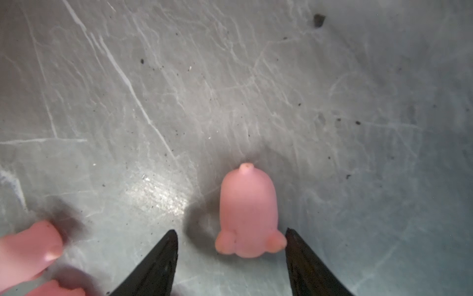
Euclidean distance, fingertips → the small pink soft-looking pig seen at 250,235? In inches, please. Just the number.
0.6

